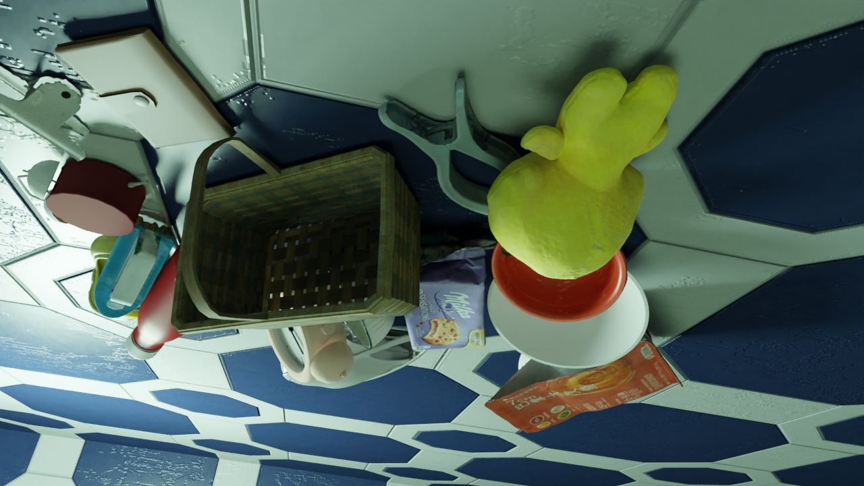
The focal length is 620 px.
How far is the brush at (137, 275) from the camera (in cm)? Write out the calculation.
Opposite edges: (154, 224), (100, 314)
Actual size across the line of sight ~ 12.0 cm
Size in pixels = sqrt((154 - 100)**2 + (314 - 224)**2) = 105 px
Distance = focal length * actual size / size in pixels = 620 * 12.0 / 105 = 70.9 cm
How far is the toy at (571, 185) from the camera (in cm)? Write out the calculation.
Opposite edges: (667, 65), (534, 271)
Actual size across the line of sight ~ 19.0 cm
Size in pixels = sqrt((667 - 534)**2 + (271 - 65)**2) = 245 px
Distance = focal length * actual size / size in pixels = 620 * 19.0 / 245 = 48.1 cm
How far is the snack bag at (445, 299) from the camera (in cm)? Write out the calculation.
Opposite edges: (460, 249), (459, 348)
Actual size across the line of sight ~ 11.2 cm
Size in pixels = sqrt((460 - 459)**2 + (348 - 249)**2) = 99 px
Distance = focal length * actual size / size in pixels = 620 * 11.2 / 99 = 70.1 cm
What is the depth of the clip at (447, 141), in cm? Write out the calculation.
Opposite edges: (386, 99), (486, 214)
Actual size across the line of sight ~ 13.0 cm
Size in pixels = sqrt((486 - 386)**2 + (214 - 99)**2) = 152 px
Distance = focal length * actual size / size in pixels = 620 * 13.0 / 152 = 53.0 cm
